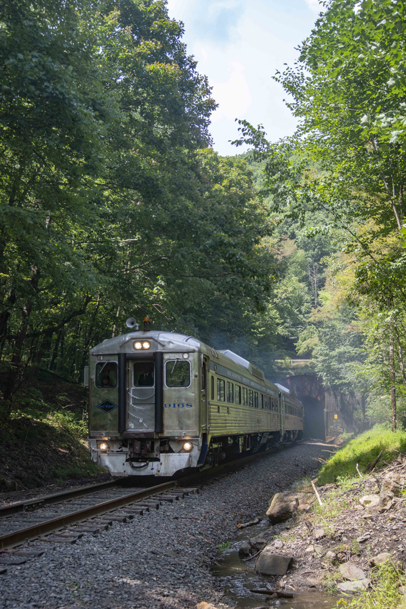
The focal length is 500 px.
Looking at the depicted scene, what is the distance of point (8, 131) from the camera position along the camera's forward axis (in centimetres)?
1011

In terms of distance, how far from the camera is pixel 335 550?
243 inches

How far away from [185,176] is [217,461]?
11.1m

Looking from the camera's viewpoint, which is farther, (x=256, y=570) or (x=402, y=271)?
(x=402, y=271)

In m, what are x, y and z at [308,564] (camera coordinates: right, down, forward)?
(1.28, 3.16, 6.14)

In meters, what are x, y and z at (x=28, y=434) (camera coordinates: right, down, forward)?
(-4.44, 3.30, 12.83)

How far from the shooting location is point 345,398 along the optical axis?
48719 millimetres

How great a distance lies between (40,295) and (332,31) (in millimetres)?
9480

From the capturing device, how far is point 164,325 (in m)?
16.0

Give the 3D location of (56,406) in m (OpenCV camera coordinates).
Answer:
(-4.89, 3.41, 16.91)

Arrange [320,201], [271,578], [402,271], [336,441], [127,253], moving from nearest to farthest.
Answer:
[271,578] → [402,271] → [320,201] → [127,253] → [336,441]

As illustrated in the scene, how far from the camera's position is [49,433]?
13.7 metres

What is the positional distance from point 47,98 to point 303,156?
7.42 m

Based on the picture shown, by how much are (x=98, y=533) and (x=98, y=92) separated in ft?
32.5

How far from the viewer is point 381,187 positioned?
13219 mm

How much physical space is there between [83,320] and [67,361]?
14.0 feet

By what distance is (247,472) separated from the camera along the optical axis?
14078 mm

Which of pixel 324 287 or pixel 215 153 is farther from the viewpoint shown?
pixel 324 287

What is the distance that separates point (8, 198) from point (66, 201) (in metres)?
1.76

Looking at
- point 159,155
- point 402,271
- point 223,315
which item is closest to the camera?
point 402,271

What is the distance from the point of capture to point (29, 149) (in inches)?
403

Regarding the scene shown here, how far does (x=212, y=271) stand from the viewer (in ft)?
53.1

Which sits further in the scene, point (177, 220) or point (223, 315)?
point (223, 315)
